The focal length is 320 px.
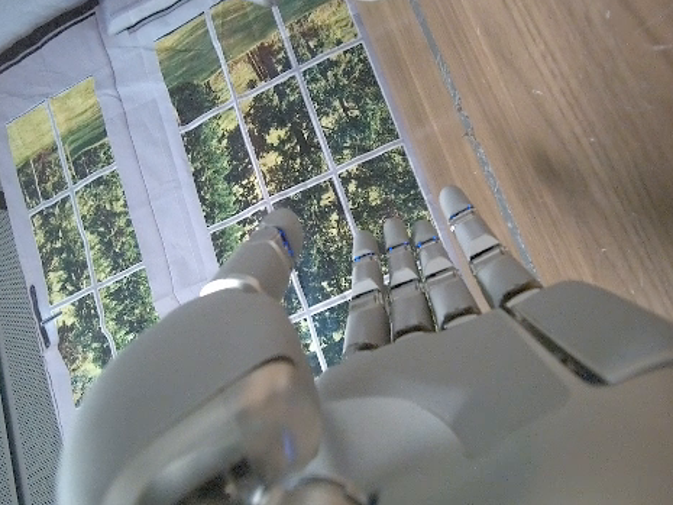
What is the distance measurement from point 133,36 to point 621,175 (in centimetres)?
88.8

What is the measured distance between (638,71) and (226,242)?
0.606 meters

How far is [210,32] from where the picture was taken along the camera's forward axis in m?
0.680

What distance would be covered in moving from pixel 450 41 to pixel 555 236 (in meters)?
0.165

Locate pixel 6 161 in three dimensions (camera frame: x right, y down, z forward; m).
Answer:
(-0.702, -0.179, 0.790)

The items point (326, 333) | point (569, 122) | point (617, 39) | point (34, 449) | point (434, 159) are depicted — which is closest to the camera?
point (617, 39)

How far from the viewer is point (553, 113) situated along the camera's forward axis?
15.7 cm

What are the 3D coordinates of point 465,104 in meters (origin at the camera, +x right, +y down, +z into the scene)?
(0.112, -0.117, 0.268)

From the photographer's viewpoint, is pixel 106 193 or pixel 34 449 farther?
pixel 34 449

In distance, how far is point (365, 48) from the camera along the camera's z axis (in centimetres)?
59.8

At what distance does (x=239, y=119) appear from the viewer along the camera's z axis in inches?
25.30

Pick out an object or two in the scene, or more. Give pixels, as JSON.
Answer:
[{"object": "window panes", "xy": [223, 164]}]

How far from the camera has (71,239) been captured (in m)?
0.726

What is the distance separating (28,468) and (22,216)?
0.871 m

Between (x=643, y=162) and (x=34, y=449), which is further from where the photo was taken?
(x=34, y=449)

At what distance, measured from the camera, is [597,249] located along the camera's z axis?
15.7 centimetres

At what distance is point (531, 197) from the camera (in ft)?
0.680

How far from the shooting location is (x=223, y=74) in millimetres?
662
